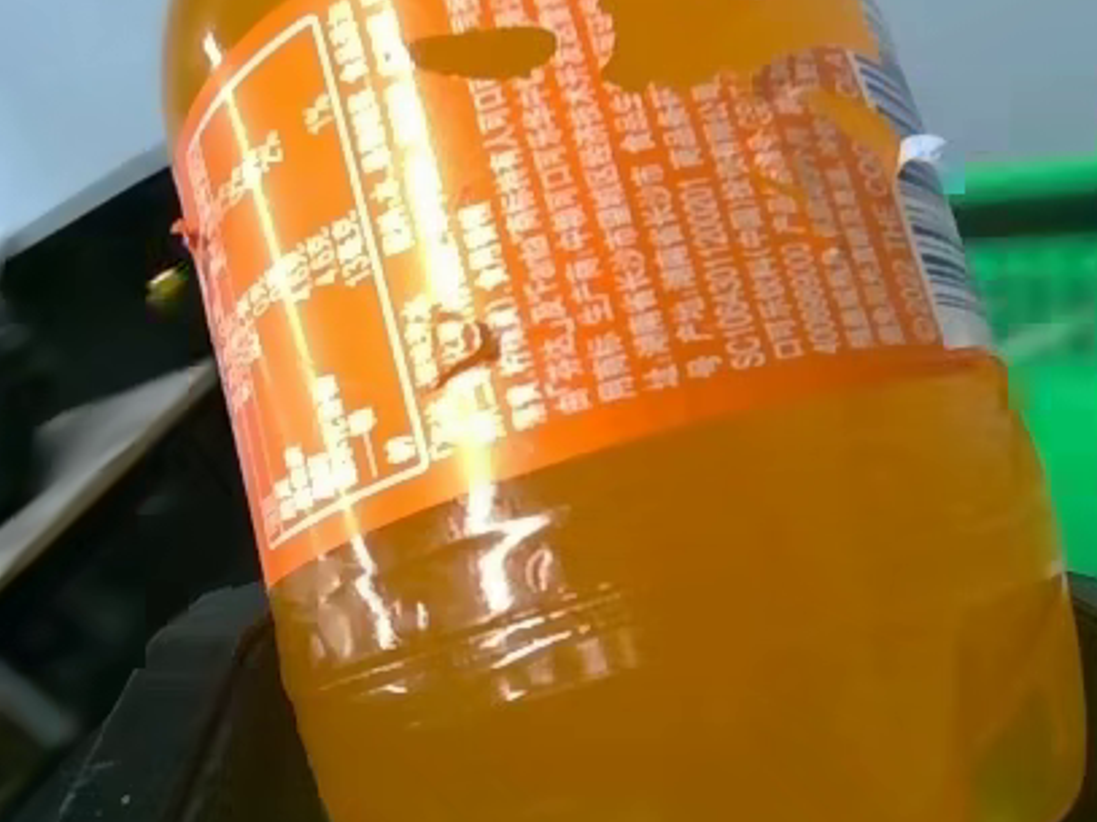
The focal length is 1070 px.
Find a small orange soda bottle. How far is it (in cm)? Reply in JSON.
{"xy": [618, 429], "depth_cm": 6.7}
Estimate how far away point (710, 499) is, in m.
0.067
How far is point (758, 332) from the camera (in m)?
0.068
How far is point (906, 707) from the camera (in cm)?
7.1
